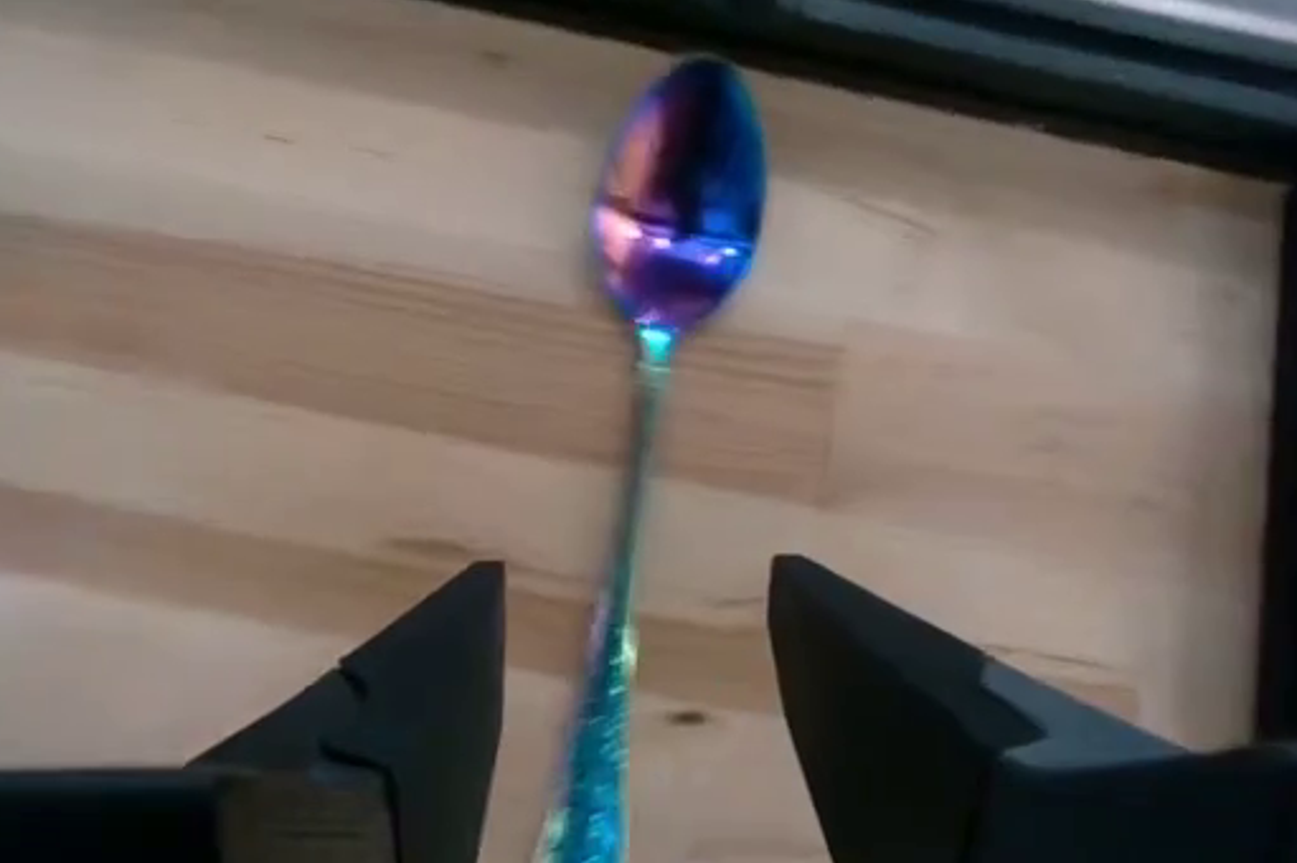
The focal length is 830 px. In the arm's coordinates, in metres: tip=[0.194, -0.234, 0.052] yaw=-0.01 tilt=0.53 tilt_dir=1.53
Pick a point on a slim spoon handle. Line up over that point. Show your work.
Slim spoon handle: at (579, 861)
Spot straight below the gripper: (606, 591)
Error right in the picture ≈ -0.005 m
Error up in the picture ≈ -0.055 m
Picture right, in the arm's axes = (cos(yaw), sin(yaw)) = (cos(-0.01), sin(-0.01)) = (1.000, -0.010)
Picture up, in the arm's axes = (-sin(yaw), cos(yaw)) = (0.010, 1.000)
Move = error right * picture right + error up * picture up = -0.005 * (1.000, -0.010) + (-0.055) * (0.010, 1.000) = (-0.006, -0.055) m
New position = tip + move = (0.194, -0.234) + (-0.006, -0.055) = (0.188, -0.289) m
Length of the move = sqrt((-0.006)^2 + (-0.055)^2) = 0.055 m
Lined up before the move (within 0.02 m)? 0.055 >= 0.02, so no
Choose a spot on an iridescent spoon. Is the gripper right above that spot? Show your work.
Iridescent spoon: at (686, 171)
Spot straight below the gripper: (606, 591)
Error right in the picture ≈ 0.016 m
Error up in the picture ≈ 0.086 m
Picture right, in the arm's axes = (cos(yaw), sin(yaw)) = (cos(-0.01), sin(-0.01)) = (1.000, -0.010)
Picture up, in the arm's axes = (-sin(yaw), cos(yaw)) = (0.010, 1.000)
Move = error right * picture right + error up * picture up = 0.016 * (1.000, -0.010) + 0.086 * (0.010, 1.000) = (0.017, 0.086) m
New position = tip + move = (0.194, -0.234) + (0.017, 0.086) = (0.211, -0.148) m
Length of the move = sqrt(0.017^2 + 0.086^2) = 0.088 m
Lined up (within 0.02 m)? 0.088 >= 0.02, so no
